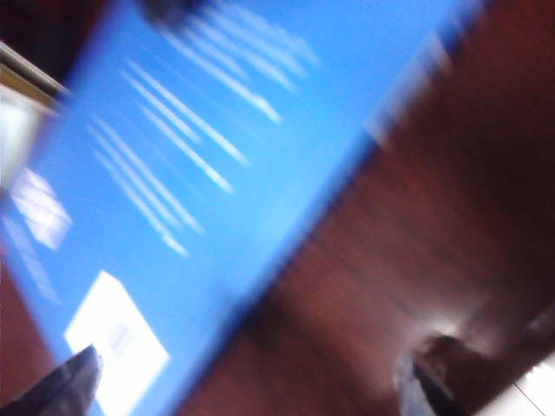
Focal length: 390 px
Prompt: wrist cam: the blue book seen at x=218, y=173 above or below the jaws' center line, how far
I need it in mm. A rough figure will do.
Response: 11 mm up in the tool frame.

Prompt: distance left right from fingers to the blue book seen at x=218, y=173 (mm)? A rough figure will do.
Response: 20 mm to the left, roughly.

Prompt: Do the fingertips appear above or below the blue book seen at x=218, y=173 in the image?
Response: The fingertips appear below the blue book seen at x=218, y=173 in the image.

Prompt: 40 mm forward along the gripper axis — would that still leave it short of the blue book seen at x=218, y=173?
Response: yes

